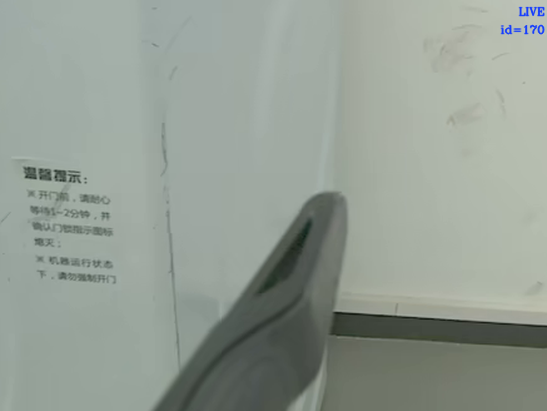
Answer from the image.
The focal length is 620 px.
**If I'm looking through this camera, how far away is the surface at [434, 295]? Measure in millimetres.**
960 millimetres

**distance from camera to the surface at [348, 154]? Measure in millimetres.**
905 millimetres

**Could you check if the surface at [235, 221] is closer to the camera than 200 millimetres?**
no

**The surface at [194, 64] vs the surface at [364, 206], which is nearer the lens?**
the surface at [194, 64]

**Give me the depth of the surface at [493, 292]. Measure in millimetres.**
933 millimetres

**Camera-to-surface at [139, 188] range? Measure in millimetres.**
249 millimetres

